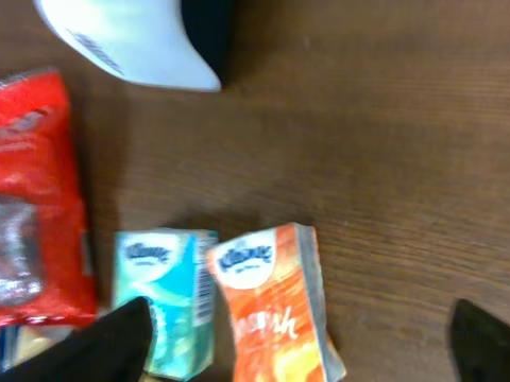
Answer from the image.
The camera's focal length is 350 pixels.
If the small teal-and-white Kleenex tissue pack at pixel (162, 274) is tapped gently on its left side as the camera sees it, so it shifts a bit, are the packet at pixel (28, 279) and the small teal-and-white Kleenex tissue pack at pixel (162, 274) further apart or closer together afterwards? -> further apart
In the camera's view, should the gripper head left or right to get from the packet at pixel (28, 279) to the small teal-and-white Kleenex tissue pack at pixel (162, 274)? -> right
